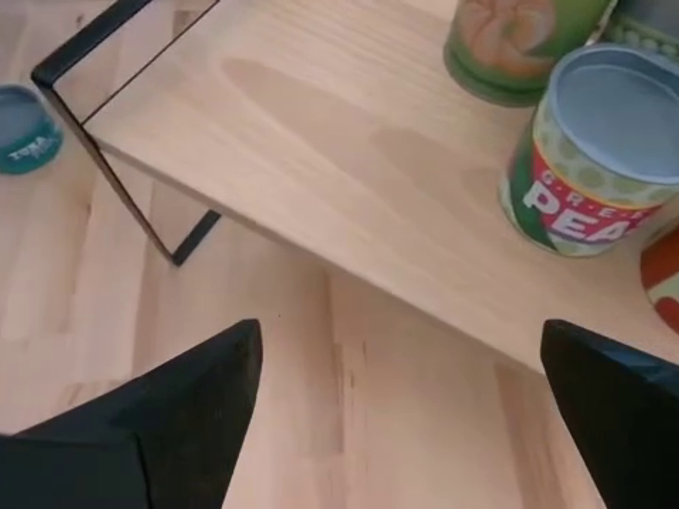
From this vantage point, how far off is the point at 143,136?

8.6 inches

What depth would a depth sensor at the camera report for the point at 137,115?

8.8 inches

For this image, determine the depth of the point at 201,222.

14.3 inches

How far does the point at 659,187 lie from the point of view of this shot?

5.6 inches

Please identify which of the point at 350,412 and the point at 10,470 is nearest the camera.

the point at 10,470

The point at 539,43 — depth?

7.8 inches

